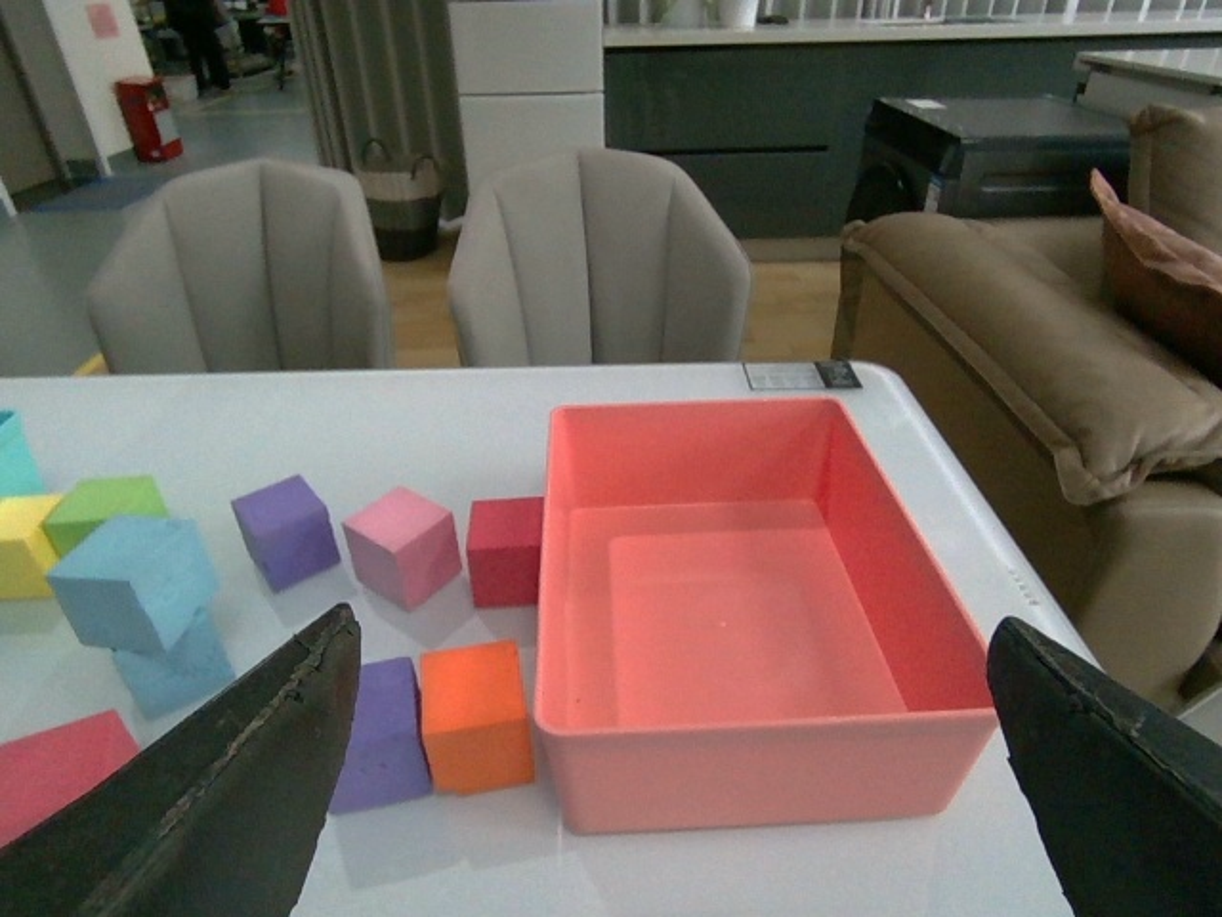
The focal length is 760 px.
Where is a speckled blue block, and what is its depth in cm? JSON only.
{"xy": [134, 583], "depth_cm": 43.2}
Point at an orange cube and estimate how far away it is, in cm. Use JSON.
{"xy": [472, 696], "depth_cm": 42.6}
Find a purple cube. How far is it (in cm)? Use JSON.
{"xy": [384, 772], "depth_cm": 42.2}
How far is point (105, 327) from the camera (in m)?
1.107
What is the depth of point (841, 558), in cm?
60.9
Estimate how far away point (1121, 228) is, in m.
1.195
